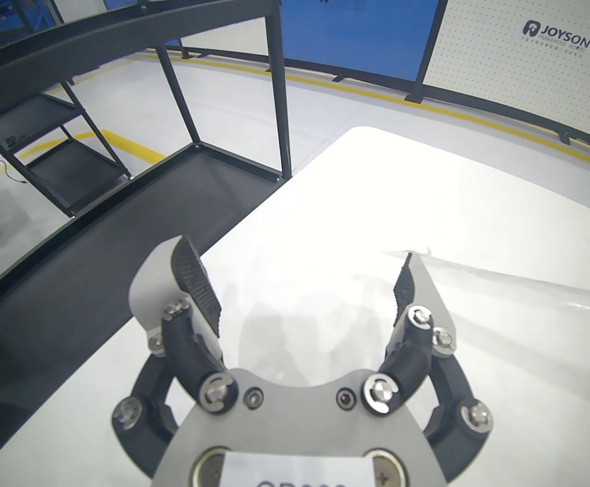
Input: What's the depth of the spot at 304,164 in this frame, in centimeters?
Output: 128.7 centimeters
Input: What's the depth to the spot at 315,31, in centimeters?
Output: 177.3 centimeters
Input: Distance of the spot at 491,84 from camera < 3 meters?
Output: yes
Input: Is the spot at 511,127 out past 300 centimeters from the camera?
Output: no
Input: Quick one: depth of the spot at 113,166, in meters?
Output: 1.190 meters
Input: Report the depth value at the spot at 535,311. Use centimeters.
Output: 16.7 centimeters
